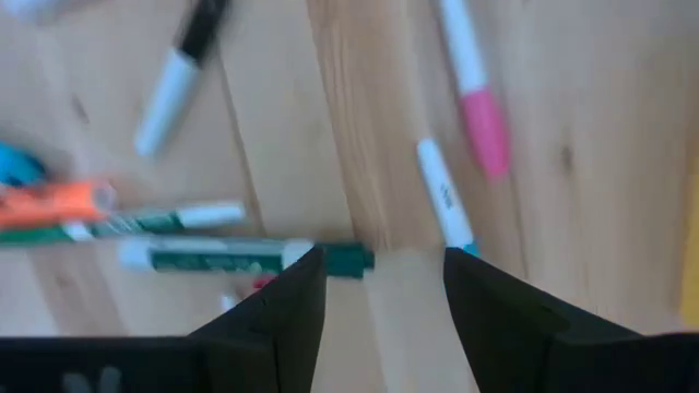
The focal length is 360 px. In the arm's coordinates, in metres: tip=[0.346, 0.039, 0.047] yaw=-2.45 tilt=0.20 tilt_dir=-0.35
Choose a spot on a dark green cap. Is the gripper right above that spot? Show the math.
Dark green cap: pixel (347, 260)
Where the gripper would land: (386, 214)
Error right in the image ≈ -0.016 m
Error up in the image ≈ -0.018 m
Image right, in the arm's axes = (cos(yaw), sin(yaw)) = (cos(-2.45), sin(-2.45)) = (-0.770, -0.638)
Image up, in the arm's axes = (-sin(yaw), cos(yaw)) = (0.638, -0.770)
Move = error right × image right + error up × image up = -0.016 × (-0.770, -0.638) + (-0.018) × (0.638, -0.770) = (0.001, 0.024) m
New position = tip + move = (0.346, 0.039) + (0.001, 0.024) = (0.347, 0.063) m
Distance to move = √(0.001² + 0.024²) = 0.024 m
Lined up (within 0.02 m)? 0.024 ≥ 0.02, so no
